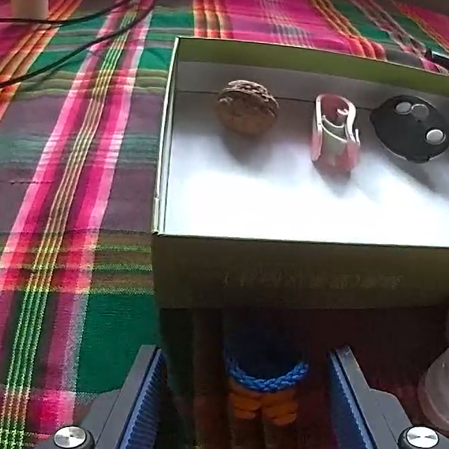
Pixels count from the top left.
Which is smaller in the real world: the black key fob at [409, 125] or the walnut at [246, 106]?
The walnut
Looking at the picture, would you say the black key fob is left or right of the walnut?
Right
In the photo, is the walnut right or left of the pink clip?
Left
